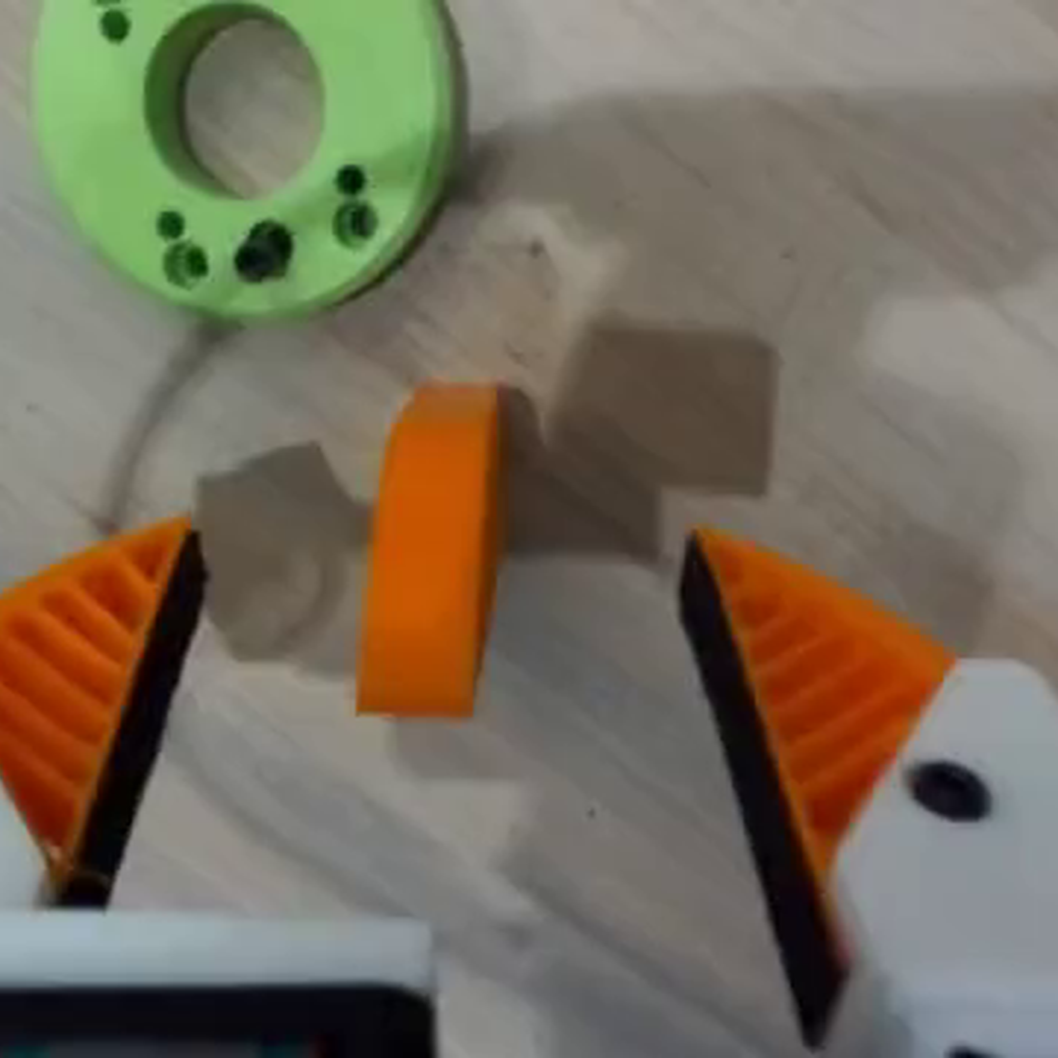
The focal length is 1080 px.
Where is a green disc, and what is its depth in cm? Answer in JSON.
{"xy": [248, 260], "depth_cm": 21.9}
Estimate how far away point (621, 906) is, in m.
0.28
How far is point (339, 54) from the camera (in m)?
0.21
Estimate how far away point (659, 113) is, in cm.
22.7
